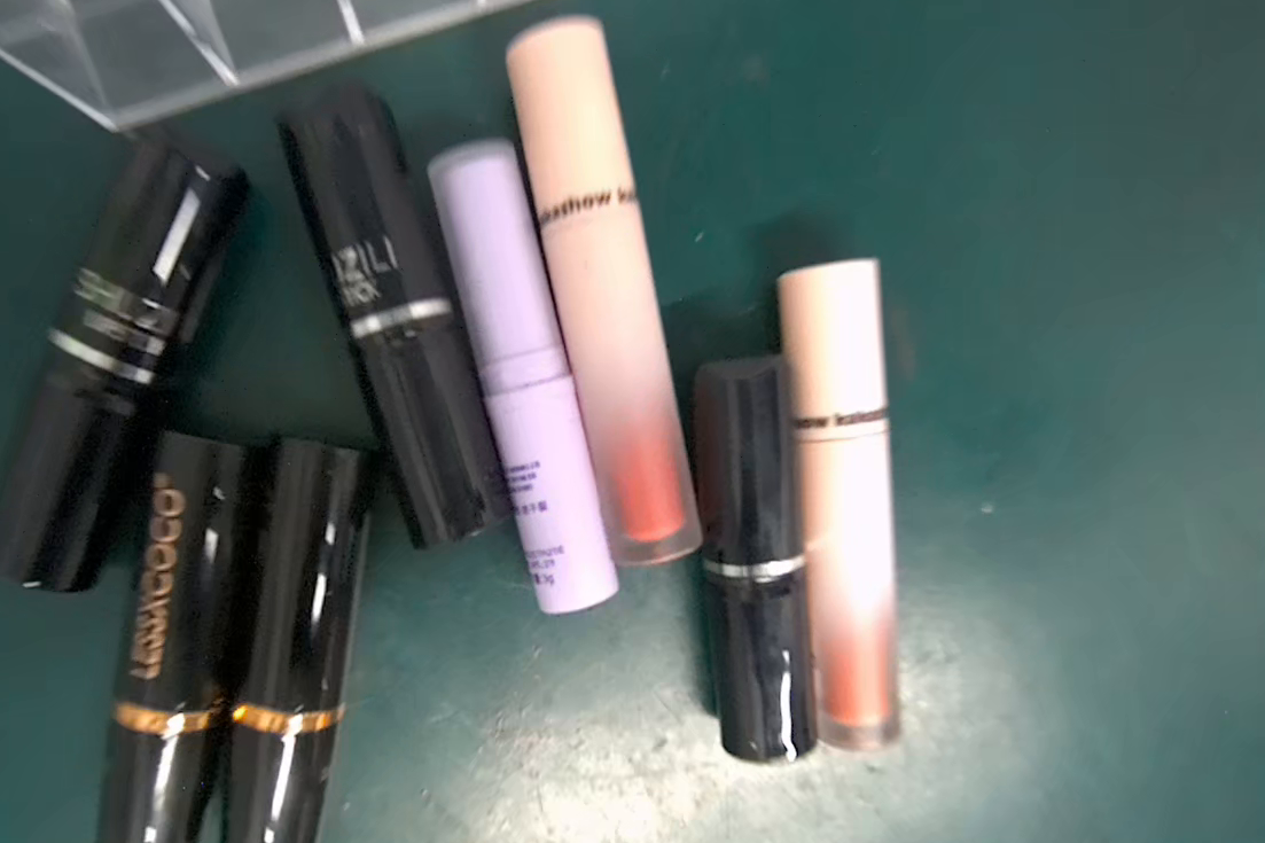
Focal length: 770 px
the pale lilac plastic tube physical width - 16 millimetres
